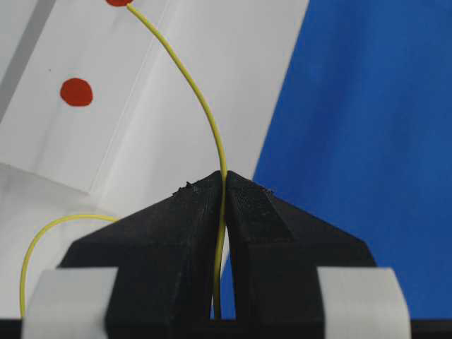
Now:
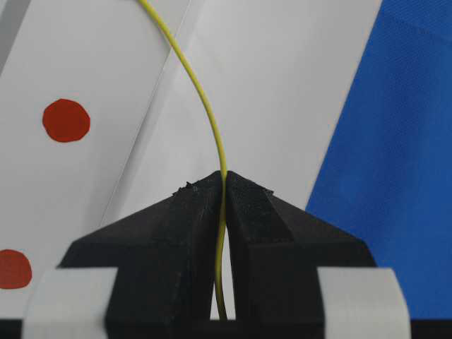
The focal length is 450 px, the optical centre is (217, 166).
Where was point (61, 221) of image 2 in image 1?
[113, 61]
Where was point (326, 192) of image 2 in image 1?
[296, 74]
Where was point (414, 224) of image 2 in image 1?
[361, 102]
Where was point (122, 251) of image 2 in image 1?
on the gripper
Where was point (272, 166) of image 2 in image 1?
[256, 45]
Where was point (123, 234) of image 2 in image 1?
on the gripper
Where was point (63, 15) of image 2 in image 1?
out of view
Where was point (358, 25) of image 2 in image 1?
out of view
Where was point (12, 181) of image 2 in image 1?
[80, 31]
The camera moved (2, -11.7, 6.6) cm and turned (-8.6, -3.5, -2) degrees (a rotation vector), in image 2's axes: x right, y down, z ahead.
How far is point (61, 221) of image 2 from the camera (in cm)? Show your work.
In image 1: (113, 61)
Lens distortion: small
With the camera's turn undone = (113, 61) rotated by (8.6, 3.5, 2) degrees = (142, -15)
Parallax in y = -15 - 221 = -236 px
Pixels from centre = -15 - 166 = -181 px
Depth = (focal length * move down - pixels from centre * move ahead) / parallax = (450 * (-11.7) - (-181) * 6.6) / (-236) = (-5265 - (-1194.6)) / (-236) = -4070.4 / (-236) = 17.2 cm
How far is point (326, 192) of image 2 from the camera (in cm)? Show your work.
In image 1: (296, 74)
Lens distortion: small
With the camera's turn undone = (296, 74) rotated by (8.6, 3.5, 2) degrees = (333, 3)
Parallax in y = 3 - 192 = -189 px
Pixels from centre = 3 - 166 = -163 px
Depth = (focal length * move down - pixels from centre * move ahead) / parallax = (450 * (-11.7) - (-163) * 6.6) / (-189) = (-5265 - (-1075.8)) / (-189) = -4189.2 / (-189) = 22.2 cm
